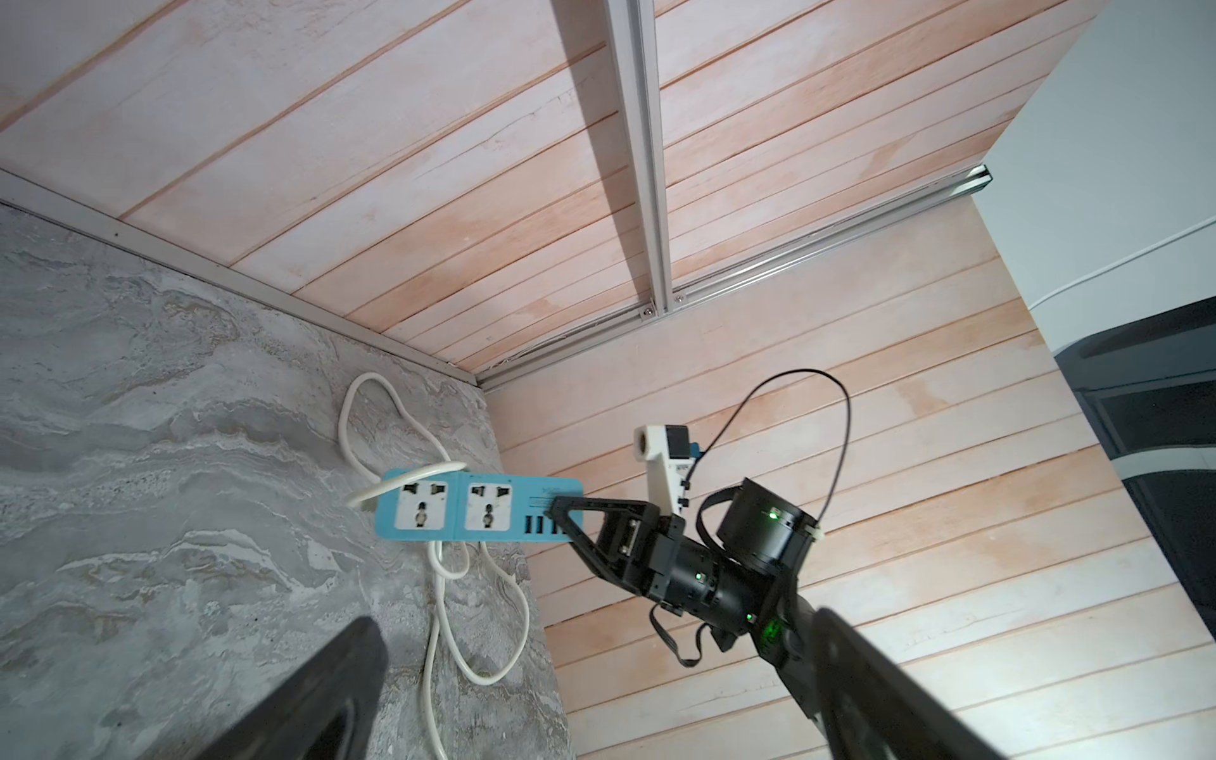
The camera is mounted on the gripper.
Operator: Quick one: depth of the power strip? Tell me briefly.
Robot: 35.7 centimeters or so.
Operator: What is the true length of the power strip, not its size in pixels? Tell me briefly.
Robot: Probably 14.0 centimeters.
